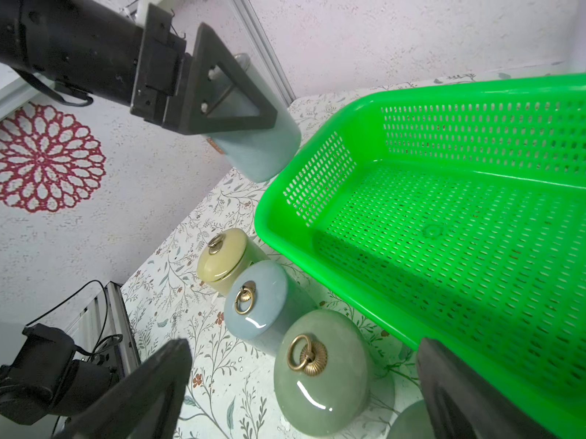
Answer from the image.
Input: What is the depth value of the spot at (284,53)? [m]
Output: 0.739 meters.
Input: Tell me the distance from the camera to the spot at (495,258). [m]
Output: 0.244 meters.
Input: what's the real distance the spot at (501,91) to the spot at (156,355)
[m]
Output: 0.348 meters.
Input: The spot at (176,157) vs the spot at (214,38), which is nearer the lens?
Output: The spot at (214,38).
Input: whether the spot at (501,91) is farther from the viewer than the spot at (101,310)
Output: No.
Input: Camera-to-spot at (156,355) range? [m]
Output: 0.084 meters.
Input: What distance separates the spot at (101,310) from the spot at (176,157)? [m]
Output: 0.388 meters.
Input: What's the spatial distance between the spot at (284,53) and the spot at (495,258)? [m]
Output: 0.747 meters.
